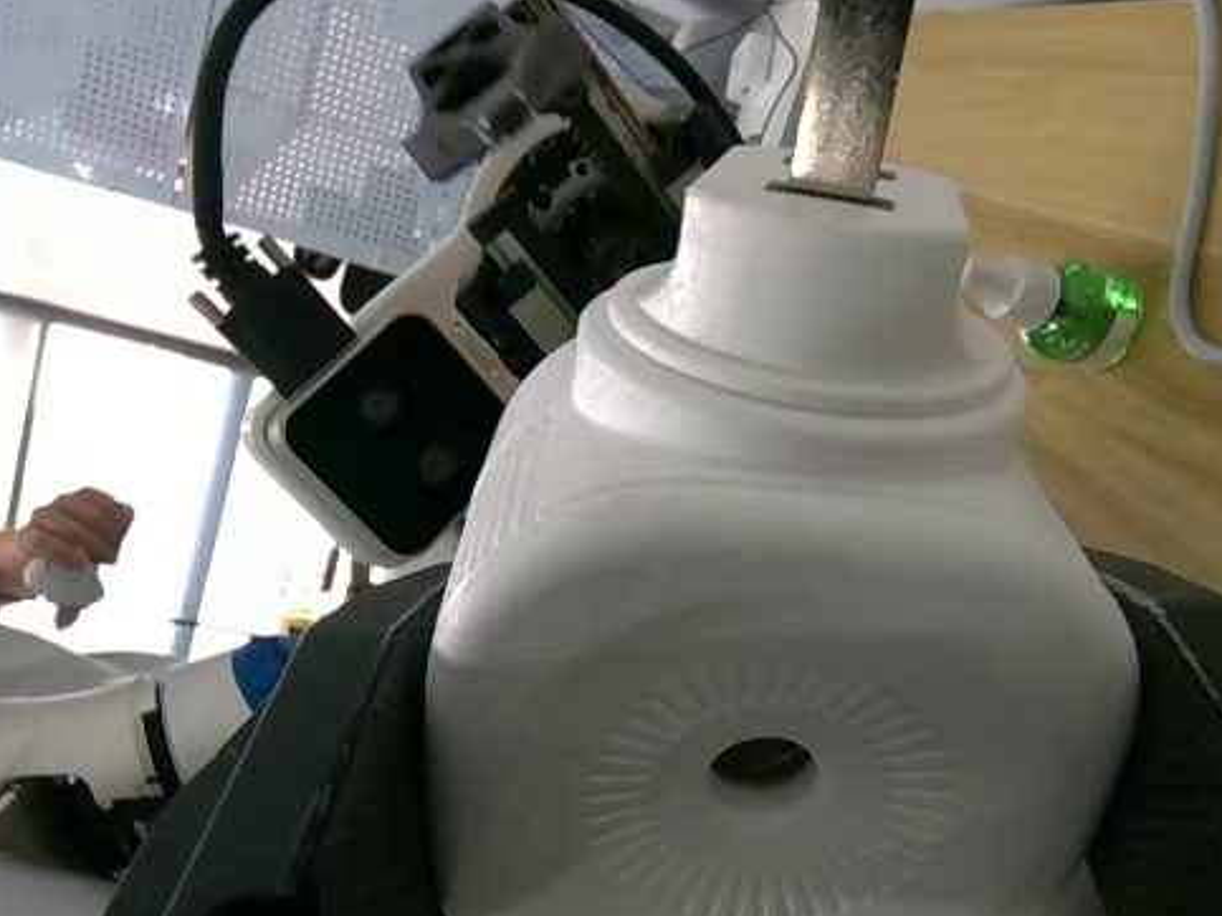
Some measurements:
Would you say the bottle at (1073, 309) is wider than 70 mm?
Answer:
no
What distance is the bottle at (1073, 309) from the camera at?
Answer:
approximately 404 mm
